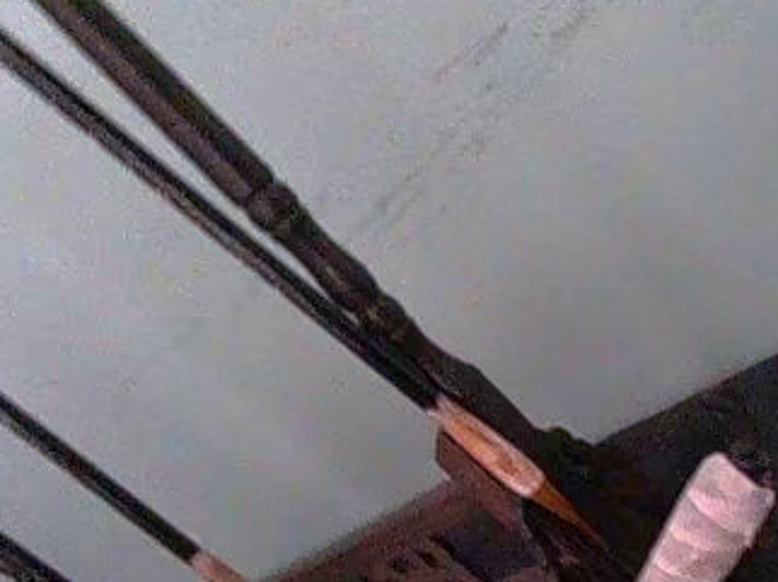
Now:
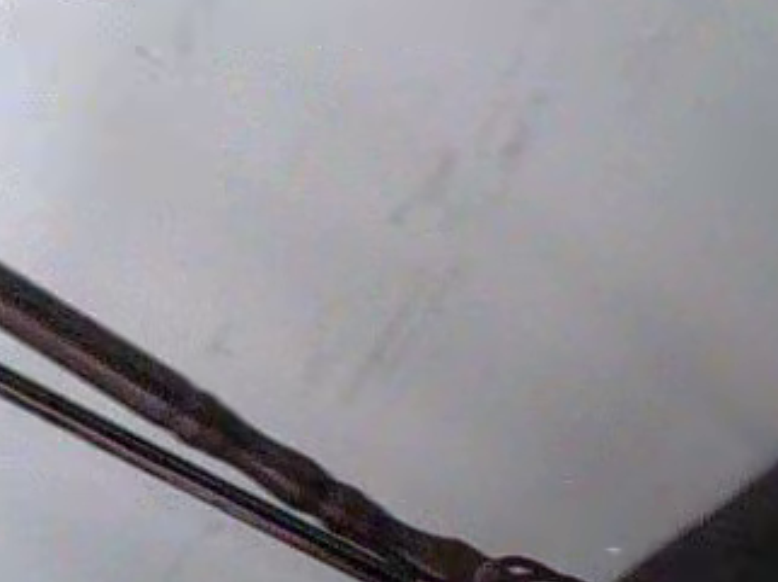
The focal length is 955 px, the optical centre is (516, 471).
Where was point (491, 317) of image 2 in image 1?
[503, 190]
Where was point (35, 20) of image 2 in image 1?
out of view
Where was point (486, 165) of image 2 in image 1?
[534, 43]
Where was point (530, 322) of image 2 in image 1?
[537, 202]
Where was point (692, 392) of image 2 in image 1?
[668, 298]
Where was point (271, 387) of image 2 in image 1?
hidden
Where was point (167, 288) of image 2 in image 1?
hidden
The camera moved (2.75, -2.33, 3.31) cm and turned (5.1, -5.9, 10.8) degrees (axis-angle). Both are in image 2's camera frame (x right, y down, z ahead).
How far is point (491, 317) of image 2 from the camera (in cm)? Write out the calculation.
In image 1: (503, 190)
Lens distortion: small
Corrected for the turn = (503, 190) rotated by (-5.1, 5.9, -10.8) degrees = (557, 278)
Disparity in x = 557 − 491 = 66 px
Pixels from centre = 557 − 516 = 41 px
Depth = (focal length × move right − pixels from centre × move ahead) / disparity = (955 × 2.75 − 41 × 3.31) / 66 = (2626.25 − 135.71) / 66 = 2490.54 / 66 = 37.7 cm
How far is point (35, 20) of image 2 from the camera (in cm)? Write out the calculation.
In image 1: out of view, so can't triangulate
Estimated depth ≈ 33.1 cm
